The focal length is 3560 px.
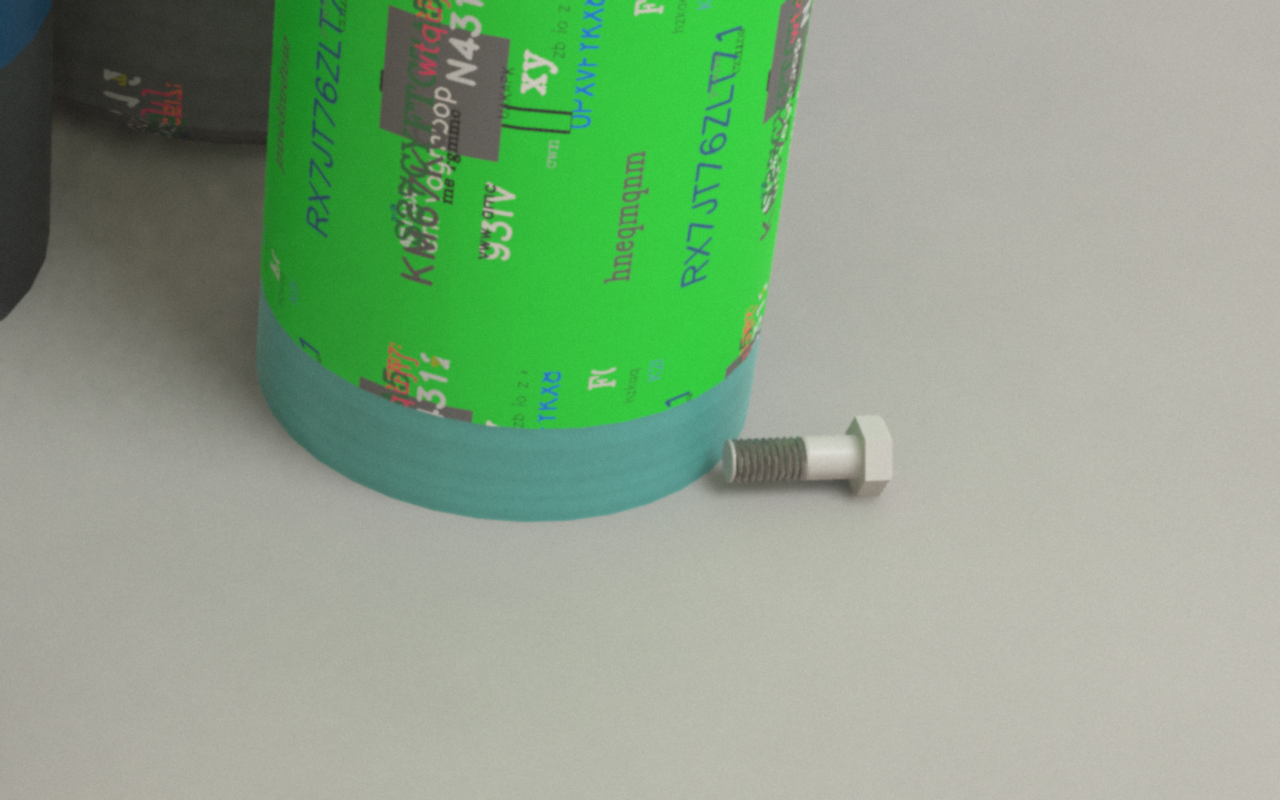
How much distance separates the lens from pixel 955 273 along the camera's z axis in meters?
0.52

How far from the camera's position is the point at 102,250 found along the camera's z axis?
1.644 ft

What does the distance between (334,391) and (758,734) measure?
0.07 meters

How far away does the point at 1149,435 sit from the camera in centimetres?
49.2

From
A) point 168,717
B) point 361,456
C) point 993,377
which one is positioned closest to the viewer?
point 168,717

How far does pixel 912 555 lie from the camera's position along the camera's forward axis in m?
0.46

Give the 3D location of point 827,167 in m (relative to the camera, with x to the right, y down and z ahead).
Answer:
(0.029, -0.035, 0.541)

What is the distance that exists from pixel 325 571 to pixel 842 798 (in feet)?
0.24

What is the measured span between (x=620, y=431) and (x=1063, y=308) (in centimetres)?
8.9

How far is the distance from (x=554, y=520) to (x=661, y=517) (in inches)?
0.56

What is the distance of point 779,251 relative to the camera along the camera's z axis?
1.707 feet

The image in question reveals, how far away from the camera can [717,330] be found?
458 mm

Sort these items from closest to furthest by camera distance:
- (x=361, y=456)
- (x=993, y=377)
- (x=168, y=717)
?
(x=168, y=717) → (x=361, y=456) → (x=993, y=377)

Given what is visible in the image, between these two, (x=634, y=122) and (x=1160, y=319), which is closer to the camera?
(x=634, y=122)

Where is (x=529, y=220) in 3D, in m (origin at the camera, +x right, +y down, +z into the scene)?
(-0.013, -0.022, 0.434)

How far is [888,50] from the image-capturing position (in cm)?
57.3

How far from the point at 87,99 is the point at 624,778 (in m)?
0.15

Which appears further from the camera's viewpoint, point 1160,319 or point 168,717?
point 1160,319

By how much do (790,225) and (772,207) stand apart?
68 millimetres

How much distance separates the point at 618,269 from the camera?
440 mm

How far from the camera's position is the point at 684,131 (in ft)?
1.42

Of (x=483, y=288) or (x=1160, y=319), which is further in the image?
(x=1160, y=319)

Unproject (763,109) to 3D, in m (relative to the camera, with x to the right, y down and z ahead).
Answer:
(0.015, -0.036, 0.441)
